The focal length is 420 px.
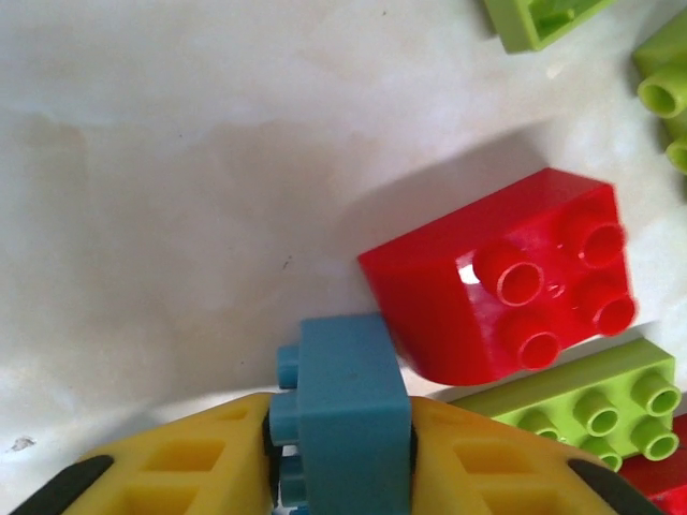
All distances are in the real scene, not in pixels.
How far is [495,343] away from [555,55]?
5.9cm

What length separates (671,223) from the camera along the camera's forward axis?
103 millimetres

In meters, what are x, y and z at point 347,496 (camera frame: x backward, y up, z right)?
(-0.076, -0.042, 0.002)

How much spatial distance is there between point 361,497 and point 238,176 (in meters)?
0.065

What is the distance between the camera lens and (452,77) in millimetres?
83

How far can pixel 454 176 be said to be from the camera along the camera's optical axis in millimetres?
90

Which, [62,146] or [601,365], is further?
[601,365]

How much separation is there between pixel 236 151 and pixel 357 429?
5.6cm

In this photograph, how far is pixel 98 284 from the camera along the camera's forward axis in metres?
0.088

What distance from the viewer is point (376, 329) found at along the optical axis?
0.092 metres

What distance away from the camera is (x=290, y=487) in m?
0.080

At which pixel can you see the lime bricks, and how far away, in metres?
(585, 403), 0.105 metres

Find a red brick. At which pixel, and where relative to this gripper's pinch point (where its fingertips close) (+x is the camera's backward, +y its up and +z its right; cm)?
(505, 279), offset (1.4, 3.1, 3.1)

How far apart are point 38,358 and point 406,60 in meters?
0.100

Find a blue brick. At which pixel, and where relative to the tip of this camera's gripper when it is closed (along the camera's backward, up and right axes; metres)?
(344,391), offset (0.020, 0.012, 0.001)

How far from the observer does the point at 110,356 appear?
0.094 m

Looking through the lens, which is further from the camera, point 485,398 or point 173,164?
point 485,398

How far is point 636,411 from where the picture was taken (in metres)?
0.111

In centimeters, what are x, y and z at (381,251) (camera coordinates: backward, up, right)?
(-9.2, 0.2, 1.0)
